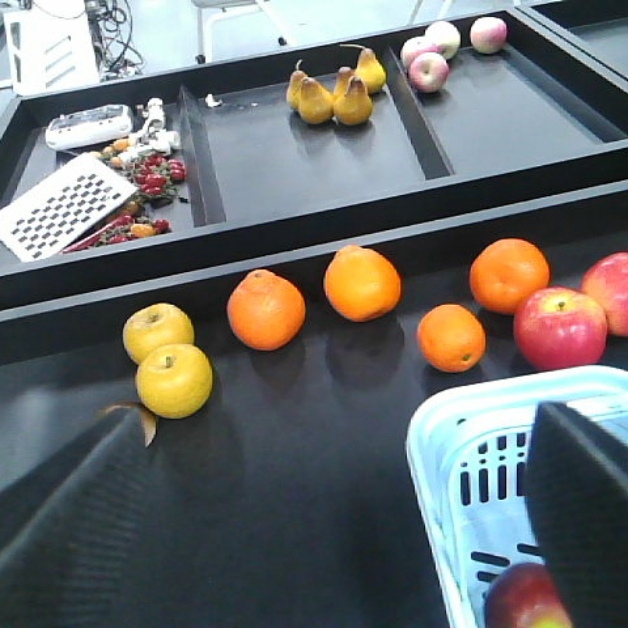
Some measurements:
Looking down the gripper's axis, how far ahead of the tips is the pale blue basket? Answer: About 21.6 centimeters, forward only.
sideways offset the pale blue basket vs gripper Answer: I'd say 7.8 centimeters to the right.
